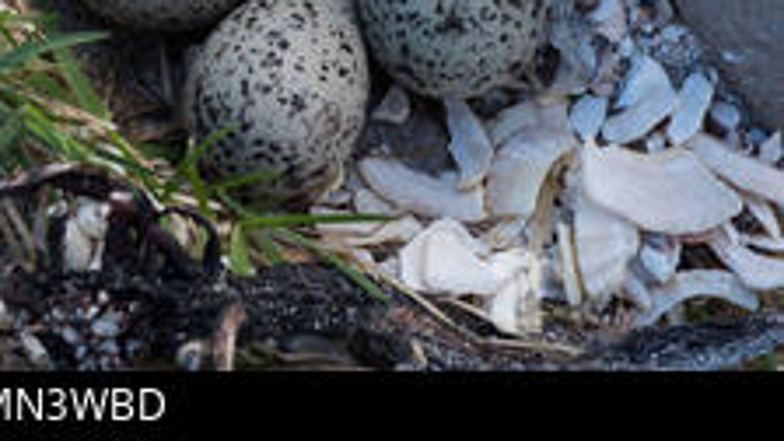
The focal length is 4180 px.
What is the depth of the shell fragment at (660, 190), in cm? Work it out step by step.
Opposite edges: (582, 187), (739, 196)
Physical size: about 2.2 cm
Apparent size = sqrt((739 - 582)^2 + (196 - 187)^2) = 157 px
Distance from the camera = focal length * physical size / apparent size = 4180 * 2.2 / 157 = 58.6 cm
